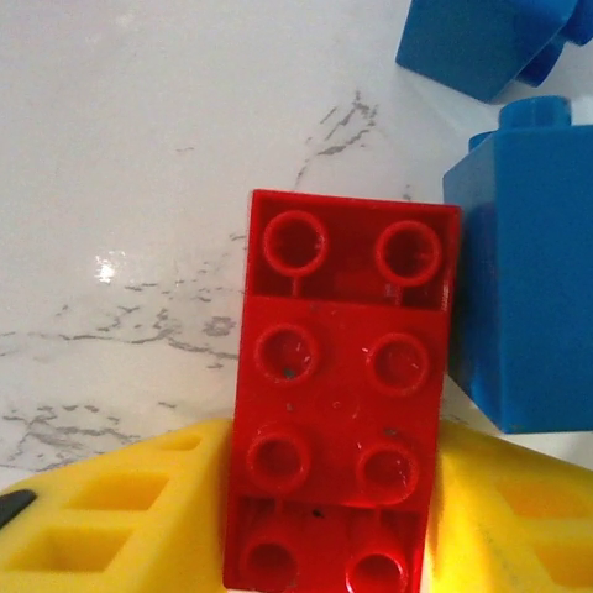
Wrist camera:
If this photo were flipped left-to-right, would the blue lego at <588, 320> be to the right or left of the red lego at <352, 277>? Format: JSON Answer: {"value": "left"}
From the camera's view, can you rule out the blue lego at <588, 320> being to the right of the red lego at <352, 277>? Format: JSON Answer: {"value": "no"}
